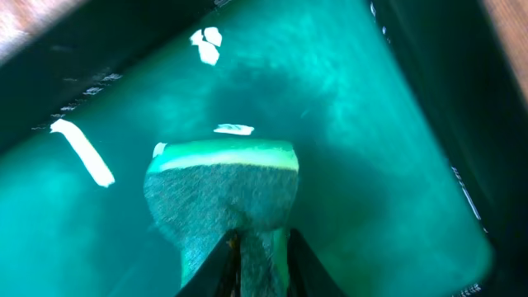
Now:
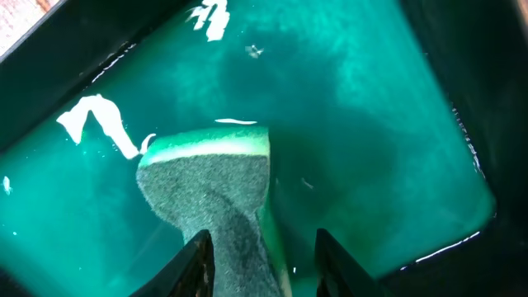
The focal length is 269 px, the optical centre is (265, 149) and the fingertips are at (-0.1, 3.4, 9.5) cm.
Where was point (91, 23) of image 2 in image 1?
[67, 50]
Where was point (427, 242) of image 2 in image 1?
[425, 293]
